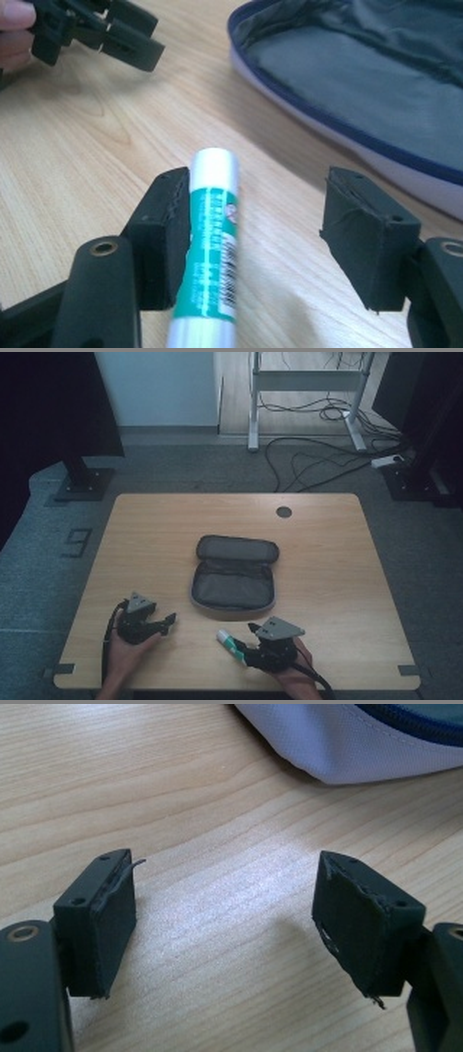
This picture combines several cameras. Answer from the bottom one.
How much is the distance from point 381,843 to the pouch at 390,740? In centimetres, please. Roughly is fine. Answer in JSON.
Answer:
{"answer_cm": 4}
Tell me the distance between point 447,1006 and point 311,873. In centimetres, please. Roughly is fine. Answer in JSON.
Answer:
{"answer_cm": 7}
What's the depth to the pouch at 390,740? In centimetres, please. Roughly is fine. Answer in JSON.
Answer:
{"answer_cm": 12}
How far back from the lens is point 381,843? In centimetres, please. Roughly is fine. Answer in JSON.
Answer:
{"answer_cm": 14}
